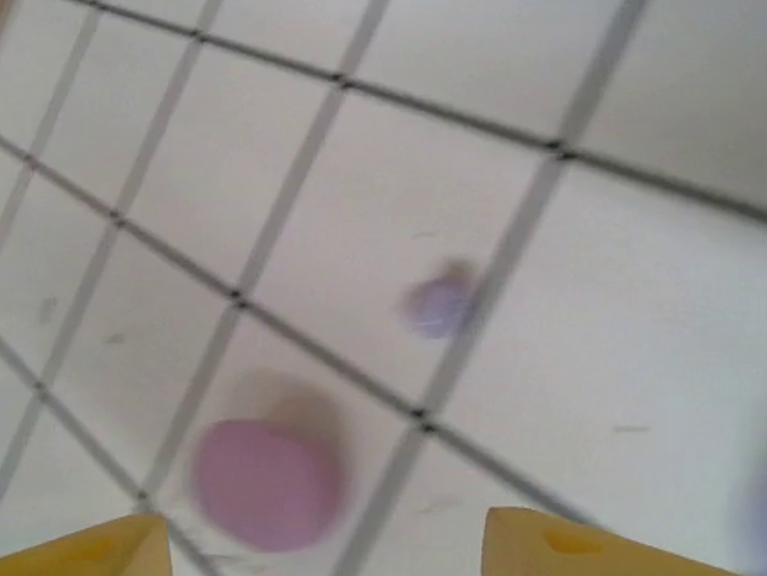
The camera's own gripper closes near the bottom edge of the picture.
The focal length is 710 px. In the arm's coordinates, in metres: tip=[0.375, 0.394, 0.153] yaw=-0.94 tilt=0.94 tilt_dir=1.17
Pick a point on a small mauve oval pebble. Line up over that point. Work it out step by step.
Small mauve oval pebble: at (268, 485)
Spot straight below the gripper: (601, 523)
Offset right in the image ~ -0.103 m
Offset up in the image ~ 0.013 m
Image right, in the arm's axes = (cos(yaw), sin(yaw)) = (cos(-0.94), sin(-0.94)) = (0.590, -0.808)
Image up, in the arm's axes = (-sin(yaw), cos(yaw)) = (0.808, 0.590)
Move = offset right * image right + offset up * image up = -0.103 * (0.590, -0.808) + 0.013 * (0.808, 0.590) = (-0.050, 0.091) m
Goal = tip + move = (0.375, 0.394) + (-0.050, 0.091) = (0.325, 0.485) m
Distance to move = sqrt((-0.050)**2 + 0.091**2) = 0.104 m
Lined up to begin with (within 0.02 m)? 0.104 >= 0.02, so no
